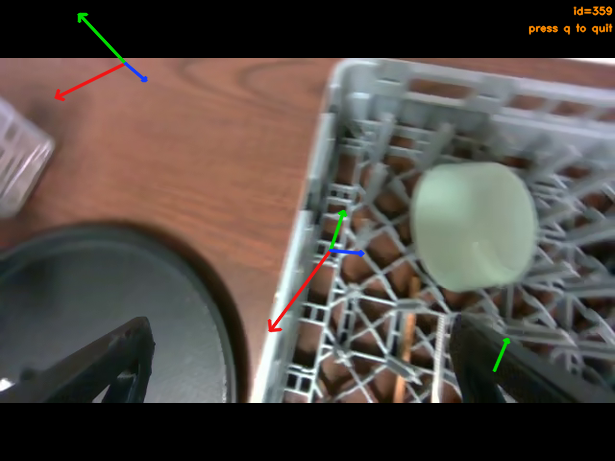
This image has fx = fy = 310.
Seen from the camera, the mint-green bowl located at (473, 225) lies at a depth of 9.0 inches.
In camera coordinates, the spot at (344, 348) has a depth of 12.0 inches.
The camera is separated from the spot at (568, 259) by 12.6 inches.
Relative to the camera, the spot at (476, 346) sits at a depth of 2.9 inches.
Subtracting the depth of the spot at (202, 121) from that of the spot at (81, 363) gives -13.2 inches.
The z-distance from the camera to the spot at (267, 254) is 13.7 inches.
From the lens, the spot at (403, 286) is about 12.9 inches away.
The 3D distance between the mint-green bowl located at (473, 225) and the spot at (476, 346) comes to 7.1 inches.
